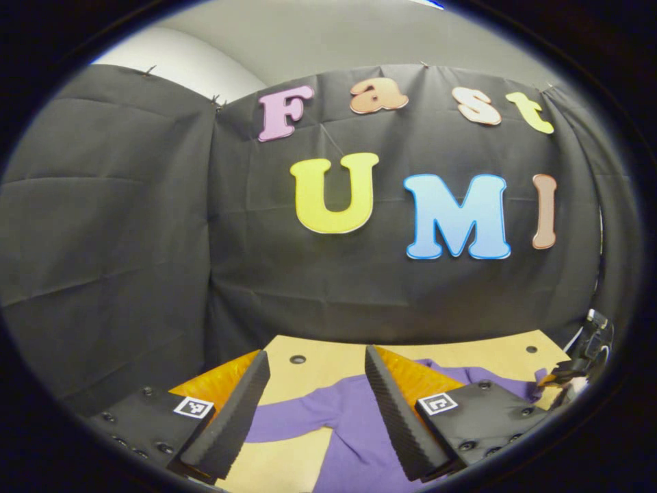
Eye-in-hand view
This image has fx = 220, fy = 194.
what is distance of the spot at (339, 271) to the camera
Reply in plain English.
The camera sees the spot at (339, 271) at a depth of 0.820 metres.
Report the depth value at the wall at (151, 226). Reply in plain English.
The estimated depth of the wall at (151, 226) from the camera is 0.714 metres.
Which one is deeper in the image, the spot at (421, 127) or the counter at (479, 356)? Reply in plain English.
Between the counter at (479, 356) and the spot at (421, 127), the greater distance from the camera belongs to the spot at (421, 127).
